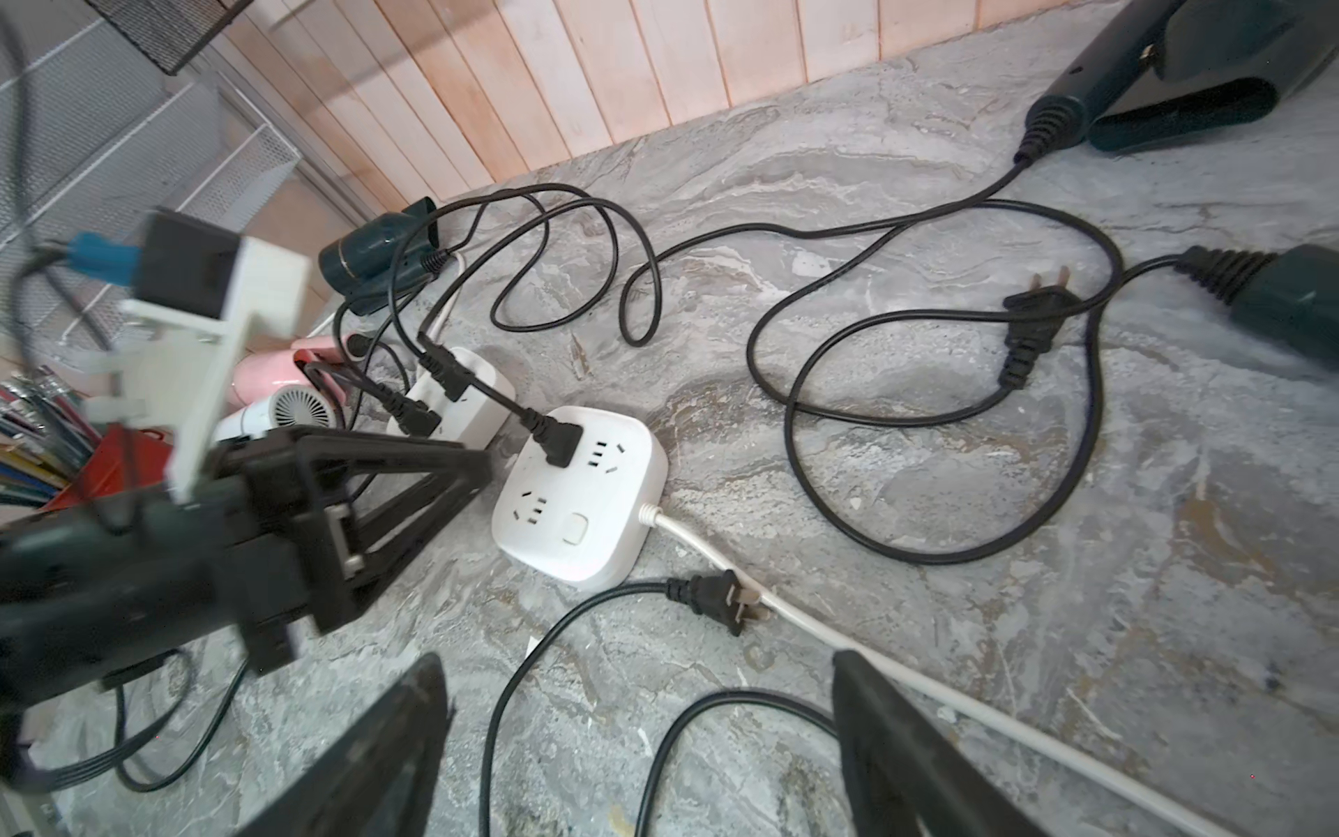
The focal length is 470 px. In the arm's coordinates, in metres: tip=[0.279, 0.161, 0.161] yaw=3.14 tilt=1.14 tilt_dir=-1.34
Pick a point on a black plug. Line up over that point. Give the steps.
Black plug: at (718, 597)
Where the gripper would land: (797, 731)
Offset right in the picture ~ -0.023 m
Offset up in the picture ~ 0.049 m
Picture right, in the arm's axes = (cos(yaw), sin(yaw)) = (cos(3.14), sin(3.14)) = (-1.000, 0.002)
Picture up, in the arm's axes = (-sin(yaw), cos(yaw)) = (-0.002, -1.000)
Move = offset right * picture right + offset up * picture up = -0.023 * (-1.000, 0.002) + 0.049 * (-0.002, -1.000) = (0.023, -0.049) m
New position = tip + move = (0.279, 0.161) + (0.023, -0.049) = (0.302, 0.112) m
Distance to move = sqrt(0.023**2 + (-0.049)**2) = 0.054 m
Lined up to begin with (within 0.02 m)? 0.054 >= 0.02, so no
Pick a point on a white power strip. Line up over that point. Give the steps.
White power strip: at (569, 527)
Where the gripper would land: (797, 731)
Offset right in the picture ~ -0.106 m
Offset up in the picture ~ 0.094 m
Picture right, in the arm's axes = (cos(yaw), sin(yaw)) = (cos(3.14), sin(3.14)) = (-1.000, 0.002)
Picture up, in the arm's axes = (-sin(yaw), cos(yaw)) = (-0.002, -1.000)
Move = offset right * picture right + offset up * picture up = -0.106 * (-1.000, 0.002) + 0.094 * (-0.002, -1.000) = (0.106, -0.094) m
New position = tip + move = (0.279, 0.161) + (0.106, -0.094) = (0.385, 0.067) m
Distance to move = sqrt(0.106**2 + (-0.094)**2) = 0.142 m
Lined up to begin with (within 0.02 m)? 0.142 >= 0.02, so no
